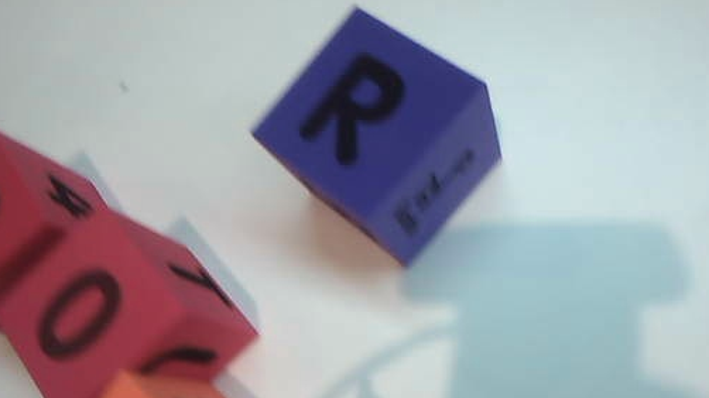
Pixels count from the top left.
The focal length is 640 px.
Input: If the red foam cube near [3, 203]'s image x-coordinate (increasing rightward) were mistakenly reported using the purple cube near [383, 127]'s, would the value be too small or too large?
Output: too large
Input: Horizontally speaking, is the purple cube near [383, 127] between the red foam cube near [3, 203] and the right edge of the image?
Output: yes
